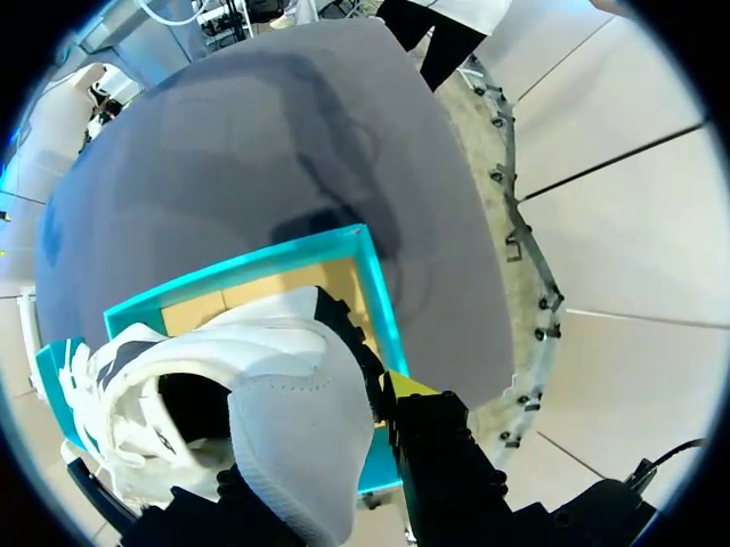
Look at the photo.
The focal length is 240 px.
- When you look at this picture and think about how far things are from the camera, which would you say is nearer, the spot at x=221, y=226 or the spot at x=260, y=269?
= spot at x=260, y=269
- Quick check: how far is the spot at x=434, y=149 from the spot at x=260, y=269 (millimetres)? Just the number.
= 342
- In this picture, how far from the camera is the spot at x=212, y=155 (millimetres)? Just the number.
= 331
